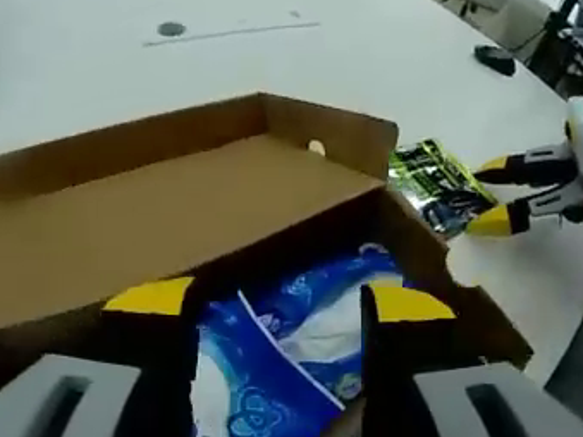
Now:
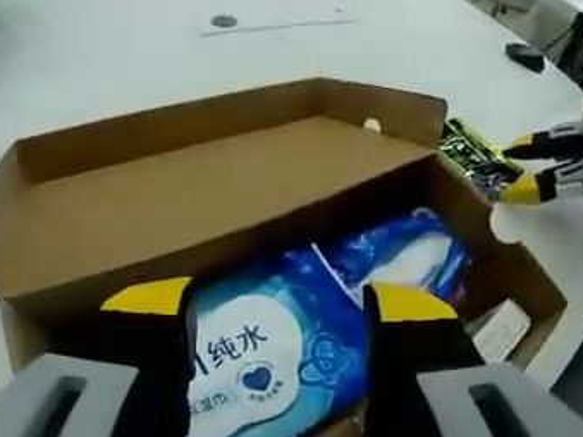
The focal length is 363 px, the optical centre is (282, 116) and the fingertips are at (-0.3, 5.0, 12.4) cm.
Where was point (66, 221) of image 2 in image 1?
out of view
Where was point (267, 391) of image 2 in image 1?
out of view
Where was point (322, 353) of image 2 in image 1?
[252, 407]
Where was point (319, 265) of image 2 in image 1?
[245, 316]
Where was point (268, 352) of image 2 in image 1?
[194, 406]
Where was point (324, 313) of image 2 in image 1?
[252, 367]
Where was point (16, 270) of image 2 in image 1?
out of view
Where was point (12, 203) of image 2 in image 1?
out of view
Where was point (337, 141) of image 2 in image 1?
[281, 166]
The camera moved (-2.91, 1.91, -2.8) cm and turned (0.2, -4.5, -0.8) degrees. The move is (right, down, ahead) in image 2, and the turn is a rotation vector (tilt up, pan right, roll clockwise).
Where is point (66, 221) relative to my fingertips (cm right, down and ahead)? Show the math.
Match in image 1: out of view, so can't triangulate
Depth by eye ≈ 19.2 cm
Right of the camera ≈ -13.6 cm
Down from the camera ≈ 6.6 cm
Offset = (right, down, depth) - fingertips = (-13.6, 6.6, 19.2) - (-0.3, 5.0, 12.4) = (-13.3, 1.6, 6.8) cm
If I closed now, would that point be between the fingertips? no
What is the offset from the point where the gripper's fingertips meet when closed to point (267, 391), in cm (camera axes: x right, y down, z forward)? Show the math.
Match in image 1: out of view, so can't triangulate
Depth by eye ≈ 15.3 cm
Right of the camera ≈ -0.8 cm
Down from the camera ≈ 14.7 cm
Offset = (right, down, depth) - fingertips = (-0.8, 14.7, 15.3) - (-0.3, 5.0, 12.4) = (-0.5, 9.7, 2.9) cm
If I closed now, would that point be between the fingertips? no
